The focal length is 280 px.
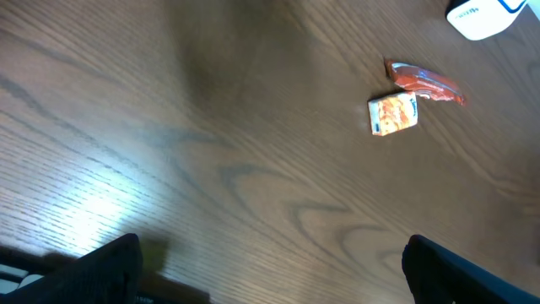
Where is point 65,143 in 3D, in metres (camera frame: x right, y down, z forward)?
(-0.217, -0.009, 0.285)

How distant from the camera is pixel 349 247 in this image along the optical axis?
442mm

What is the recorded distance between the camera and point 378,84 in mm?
425

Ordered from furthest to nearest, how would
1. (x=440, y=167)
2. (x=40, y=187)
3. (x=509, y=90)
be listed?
(x=509, y=90) → (x=440, y=167) → (x=40, y=187)

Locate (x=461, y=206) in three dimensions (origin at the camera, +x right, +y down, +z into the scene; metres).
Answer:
(0.375, 0.106, 0.534)

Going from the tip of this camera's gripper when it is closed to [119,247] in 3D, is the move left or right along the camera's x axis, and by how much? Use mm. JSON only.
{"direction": "left", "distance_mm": 45}

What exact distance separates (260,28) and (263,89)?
0.253 feet

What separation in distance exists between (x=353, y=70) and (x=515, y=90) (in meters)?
0.40

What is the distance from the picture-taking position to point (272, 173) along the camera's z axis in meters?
0.38

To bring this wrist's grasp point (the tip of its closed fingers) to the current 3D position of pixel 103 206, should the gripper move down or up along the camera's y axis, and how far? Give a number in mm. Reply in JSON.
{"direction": "down", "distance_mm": 27}

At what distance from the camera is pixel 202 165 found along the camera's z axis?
13.40 inches

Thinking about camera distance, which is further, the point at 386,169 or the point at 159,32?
the point at 386,169

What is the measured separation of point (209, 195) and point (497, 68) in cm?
58.8

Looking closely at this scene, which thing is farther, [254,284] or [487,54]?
[487,54]

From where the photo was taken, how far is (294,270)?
1.338 feet

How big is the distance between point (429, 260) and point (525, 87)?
2.309 feet

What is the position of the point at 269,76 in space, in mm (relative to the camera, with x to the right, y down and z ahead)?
(-3, -100, 359)

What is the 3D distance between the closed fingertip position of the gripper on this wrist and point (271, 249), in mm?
312

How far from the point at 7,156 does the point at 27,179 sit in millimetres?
28

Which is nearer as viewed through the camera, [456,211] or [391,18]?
[391,18]

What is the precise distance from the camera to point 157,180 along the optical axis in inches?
12.71

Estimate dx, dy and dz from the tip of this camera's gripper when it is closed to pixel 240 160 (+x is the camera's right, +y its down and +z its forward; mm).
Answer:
(-40, -24, 262)

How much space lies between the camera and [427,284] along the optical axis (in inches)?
3.22

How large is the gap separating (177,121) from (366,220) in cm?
33.0

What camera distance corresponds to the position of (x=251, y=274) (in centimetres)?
38.2

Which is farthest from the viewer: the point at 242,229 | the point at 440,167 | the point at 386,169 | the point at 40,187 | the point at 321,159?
the point at 440,167

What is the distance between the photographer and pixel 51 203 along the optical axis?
0.29m
